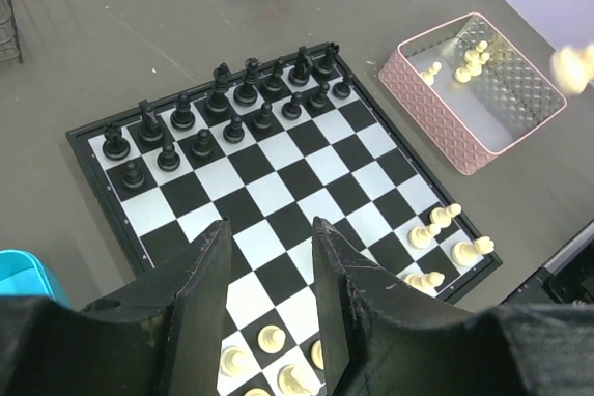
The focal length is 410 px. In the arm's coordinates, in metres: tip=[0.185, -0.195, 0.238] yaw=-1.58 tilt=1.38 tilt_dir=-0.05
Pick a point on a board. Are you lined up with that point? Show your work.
Board: pixel (339, 165)
Going straight down, the gripper lands at: (213, 326)
Error right in the image ≈ 0.116 m
Error up in the image ≈ 0.159 m
Image right, in the arm's axes = (cos(yaw), sin(yaw)) = (cos(-1.58), sin(-1.58)) = (-0.009, -1.000)
Image up, in the arm's axes = (-sin(yaw), cos(yaw)) = (1.000, -0.009)
Move = error right * image right + error up * image up = 0.116 * (-0.009, -1.000) + 0.159 * (1.000, -0.009) = (0.158, -0.117) m
New position = tip + move = (0.185, -0.195) + (0.158, -0.117) = (0.343, -0.312) m
Length of the move = sqrt(0.158^2 + (-0.117)^2) = 0.197 m
Lined up (within 0.02 m)? 0.197 >= 0.02, so no
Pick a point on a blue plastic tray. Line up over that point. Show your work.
Blue plastic tray: pixel (9, 272)
Going straight down, the gripper lands at: (213, 326)
Error right in the image ≈ -0.163 m
Error up in the image ≈ 0.031 m
Image right, in the arm's axes = (cos(yaw), sin(yaw)) = (cos(-1.58), sin(-1.58)) = (-0.009, -1.000)
Image up, in the arm's axes = (-sin(yaw), cos(yaw)) = (1.000, -0.009)
Move = error right * image right + error up * image up = -0.163 * (-0.009, -1.000) + 0.031 * (1.000, -0.009) = (0.032, 0.163) m
New position = tip + move = (0.185, -0.195) + (0.032, 0.163) = (0.217, -0.032) m
Length of the move = sqrt(0.032^2 + 0.163^2) = 0.166 m
Lined up already (within 0.02 m)? 0.166 >= 0.02, so no
